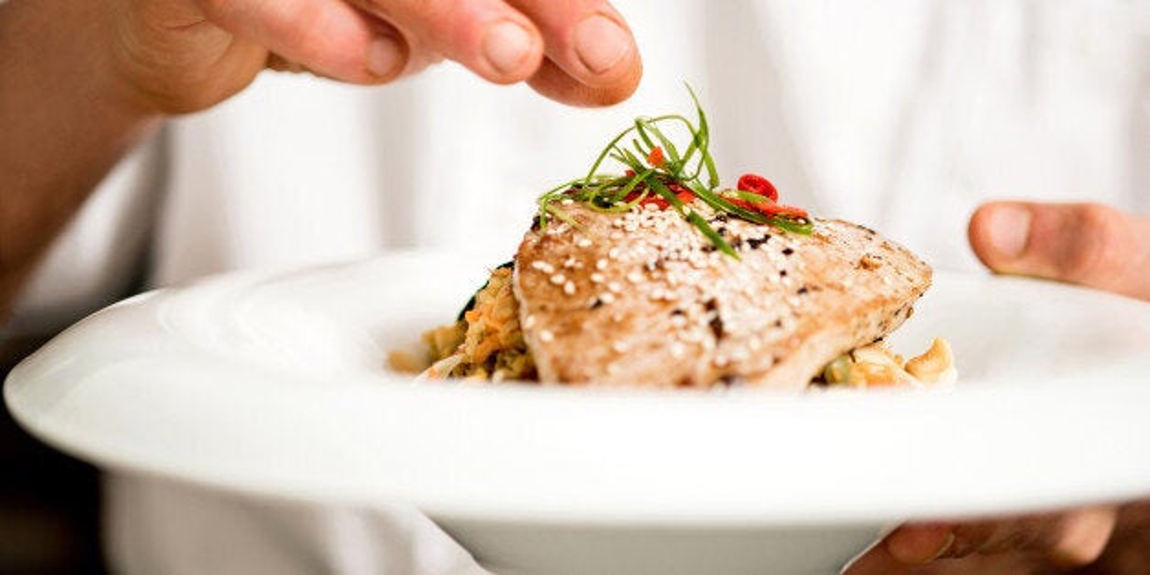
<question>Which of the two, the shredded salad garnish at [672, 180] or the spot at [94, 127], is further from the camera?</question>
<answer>spot at [94, 127]</answer>
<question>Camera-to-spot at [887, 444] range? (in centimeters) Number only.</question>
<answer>30.1</answer>
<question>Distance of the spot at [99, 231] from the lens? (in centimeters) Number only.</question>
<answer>63.9</answer>
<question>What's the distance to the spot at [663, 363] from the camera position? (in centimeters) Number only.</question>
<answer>35.9</answer>
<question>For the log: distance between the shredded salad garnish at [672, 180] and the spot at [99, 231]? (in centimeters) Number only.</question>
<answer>28.7</answer>
